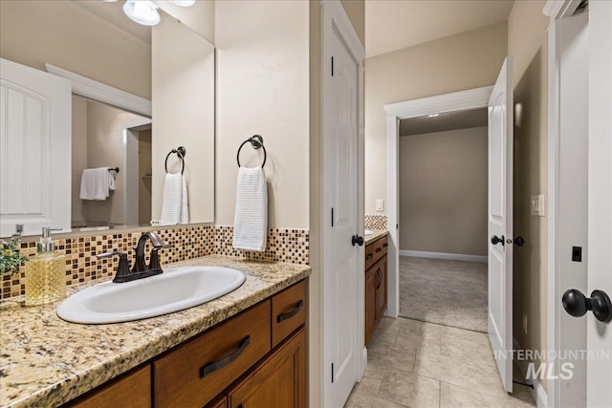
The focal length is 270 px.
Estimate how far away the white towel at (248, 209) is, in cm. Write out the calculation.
Edge pixels: (252, 167), (249, 251)
Physical span ≈ 37.7 cm
Span in pixels = √((252 - 249)² + (251 - 167)²) = 84 px
Distance from the camera = focal length × physical span / span in pixels = 270 × 37.7 / 84 = 121.2 cm
